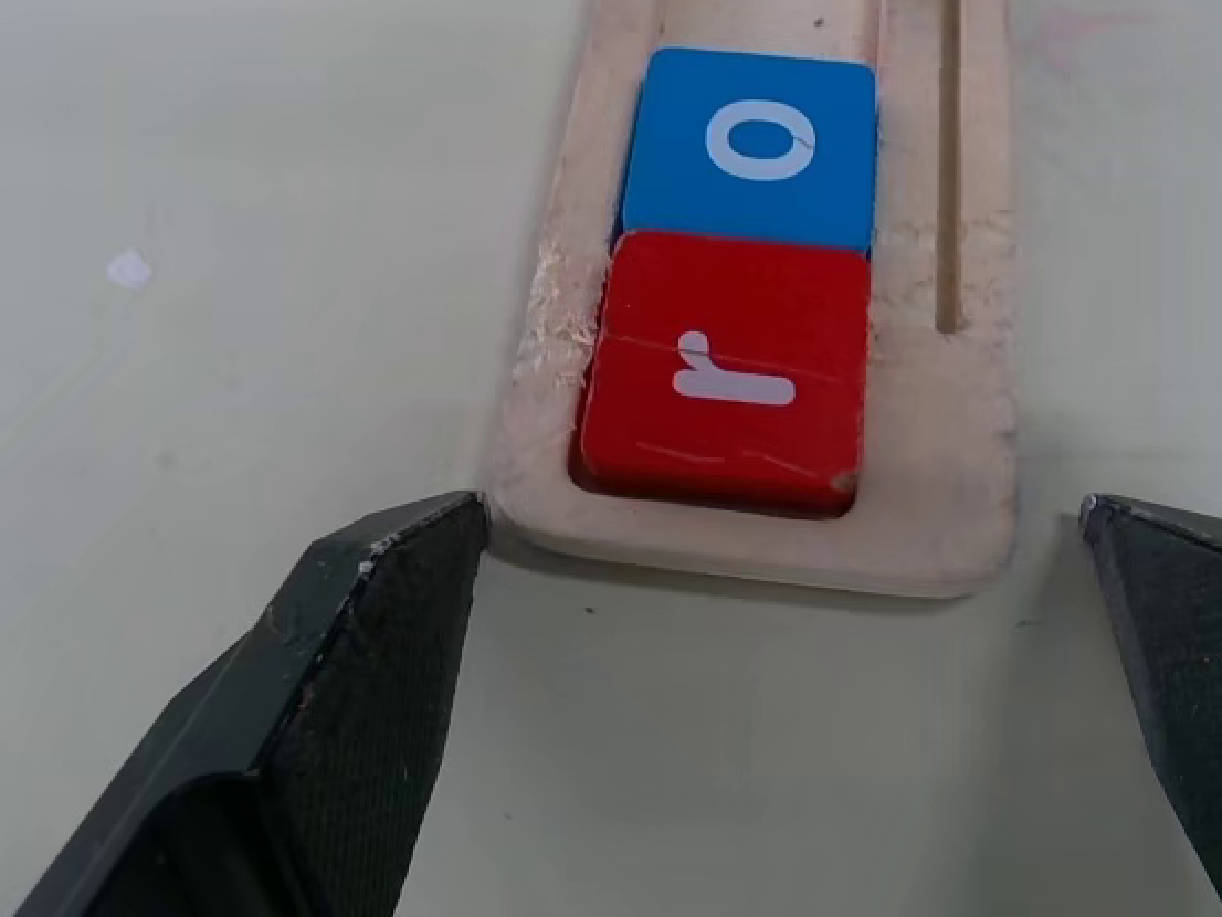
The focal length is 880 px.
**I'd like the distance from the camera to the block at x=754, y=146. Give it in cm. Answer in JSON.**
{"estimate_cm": 11.0}

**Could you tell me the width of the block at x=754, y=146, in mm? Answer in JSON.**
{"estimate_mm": 30}

